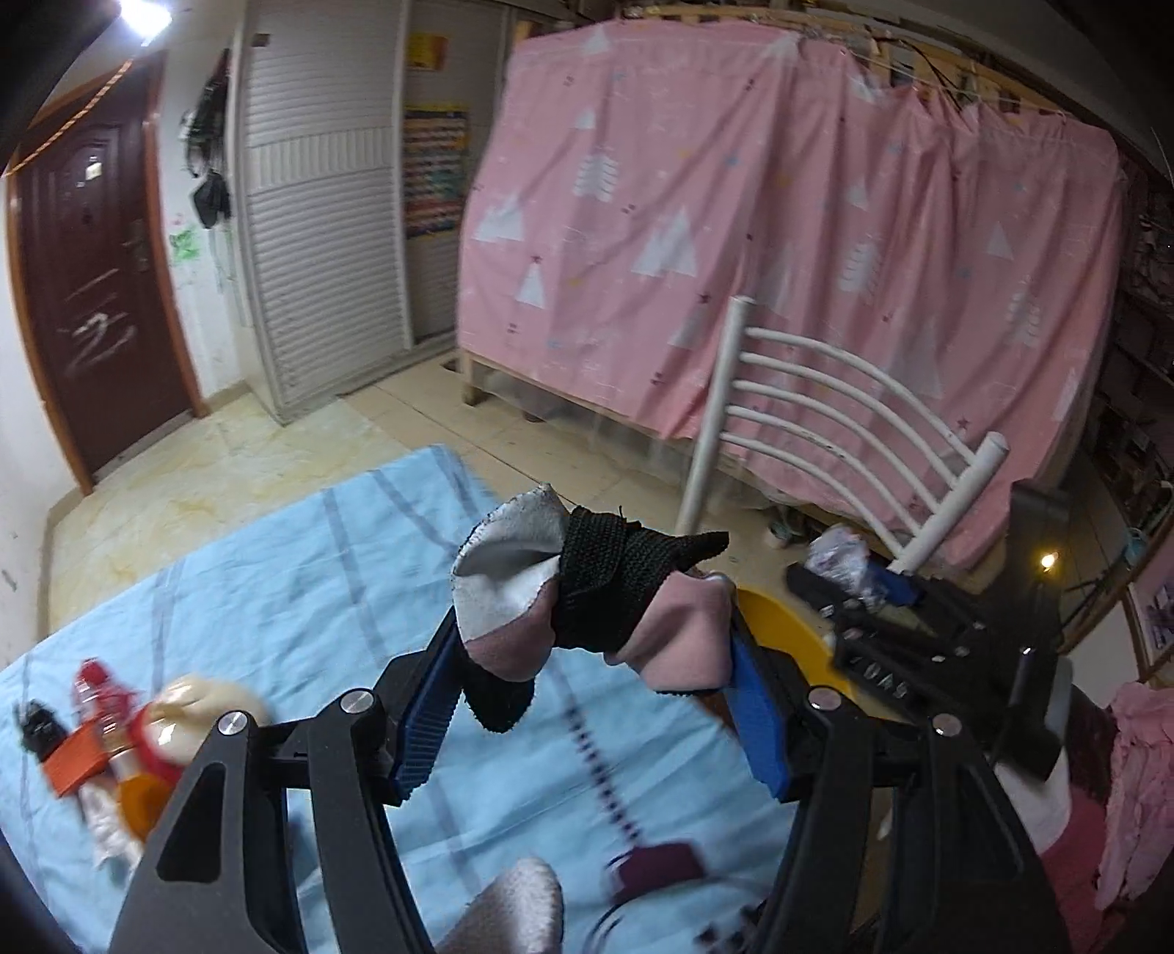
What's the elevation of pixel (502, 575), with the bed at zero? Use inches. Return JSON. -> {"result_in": 5.4}
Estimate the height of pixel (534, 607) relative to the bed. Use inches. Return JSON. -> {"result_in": 5.3}
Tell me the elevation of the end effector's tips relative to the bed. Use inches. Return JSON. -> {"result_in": 4.1}
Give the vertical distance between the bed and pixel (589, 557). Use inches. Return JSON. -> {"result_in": 5.5}
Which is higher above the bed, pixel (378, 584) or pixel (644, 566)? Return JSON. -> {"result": "pixel (644, 566)"}
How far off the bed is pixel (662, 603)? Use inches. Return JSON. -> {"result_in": 5.4}
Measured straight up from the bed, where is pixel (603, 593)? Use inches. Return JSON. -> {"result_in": 5.3}
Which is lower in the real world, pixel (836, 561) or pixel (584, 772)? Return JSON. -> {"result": "pixel (584, 772)"}
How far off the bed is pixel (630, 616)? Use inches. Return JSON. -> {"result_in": 5.2}
